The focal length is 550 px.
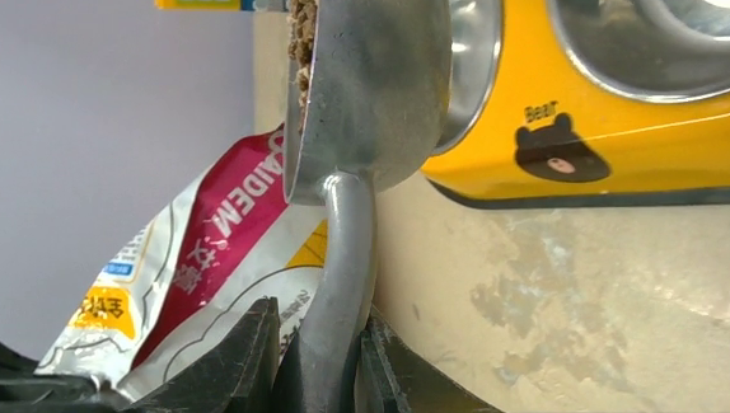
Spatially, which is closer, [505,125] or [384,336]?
[384,336]

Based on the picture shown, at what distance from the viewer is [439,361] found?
453mm

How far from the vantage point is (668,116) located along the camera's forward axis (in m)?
0.23

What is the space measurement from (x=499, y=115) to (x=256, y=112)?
55.3cm

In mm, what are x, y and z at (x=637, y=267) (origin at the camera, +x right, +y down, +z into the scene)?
(140, 32, 294)

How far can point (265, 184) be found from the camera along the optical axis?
1.573ft

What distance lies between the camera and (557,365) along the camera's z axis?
1.130 feet

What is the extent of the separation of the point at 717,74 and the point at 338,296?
17.4cm

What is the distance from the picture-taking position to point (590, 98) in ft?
0.84

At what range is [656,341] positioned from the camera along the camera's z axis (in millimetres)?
287

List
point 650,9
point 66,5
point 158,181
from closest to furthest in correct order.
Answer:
point 650,9 → point 66,5 → point 158,181

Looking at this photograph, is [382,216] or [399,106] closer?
[399,106]

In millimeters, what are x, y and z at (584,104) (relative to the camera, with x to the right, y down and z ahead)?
(98, -45, 260)

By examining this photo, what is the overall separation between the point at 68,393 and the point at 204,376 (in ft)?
1.34

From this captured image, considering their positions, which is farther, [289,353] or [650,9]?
[650,9]

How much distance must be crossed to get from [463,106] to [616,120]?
108mm

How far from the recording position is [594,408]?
32.2cm

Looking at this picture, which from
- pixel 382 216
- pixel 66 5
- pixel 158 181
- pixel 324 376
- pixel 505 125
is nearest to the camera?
pixel 324 376

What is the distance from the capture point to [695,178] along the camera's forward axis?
249mm

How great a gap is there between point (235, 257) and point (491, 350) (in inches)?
8.42

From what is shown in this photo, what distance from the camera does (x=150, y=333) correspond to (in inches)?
16.03

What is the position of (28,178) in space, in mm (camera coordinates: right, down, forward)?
(-468, -40, 734)

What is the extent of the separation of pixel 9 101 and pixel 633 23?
0.74 meters
